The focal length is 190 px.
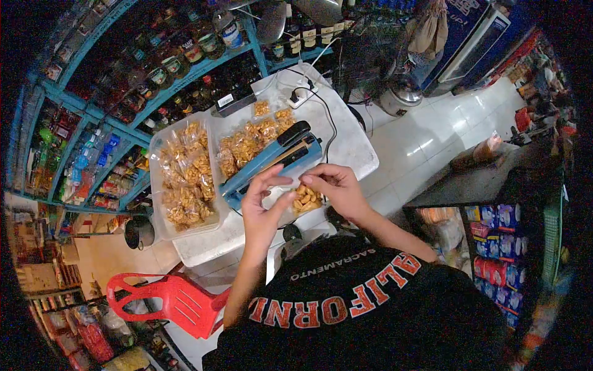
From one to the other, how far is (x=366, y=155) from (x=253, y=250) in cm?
42.8

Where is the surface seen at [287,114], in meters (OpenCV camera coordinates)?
(-0.026, -0.226, 0.553)

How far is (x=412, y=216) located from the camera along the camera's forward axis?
1.041 m

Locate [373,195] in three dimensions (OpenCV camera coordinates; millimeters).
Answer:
(523, 49, 1213)

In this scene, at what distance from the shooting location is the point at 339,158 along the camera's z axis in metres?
0.534

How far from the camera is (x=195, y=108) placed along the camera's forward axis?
0.658 meters

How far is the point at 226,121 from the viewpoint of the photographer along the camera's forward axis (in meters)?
0.561

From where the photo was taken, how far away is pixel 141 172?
88.8 centimetres

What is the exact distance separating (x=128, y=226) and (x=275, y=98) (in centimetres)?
172.5

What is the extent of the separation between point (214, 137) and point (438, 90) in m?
1.748

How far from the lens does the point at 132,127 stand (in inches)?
19.36

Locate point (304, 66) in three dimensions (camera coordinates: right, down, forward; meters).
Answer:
(0.029, -0.441, 0.588)

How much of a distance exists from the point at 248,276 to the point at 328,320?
14.4cm

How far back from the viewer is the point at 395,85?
1.095m

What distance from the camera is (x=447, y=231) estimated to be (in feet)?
2.653

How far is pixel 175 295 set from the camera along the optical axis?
844mm
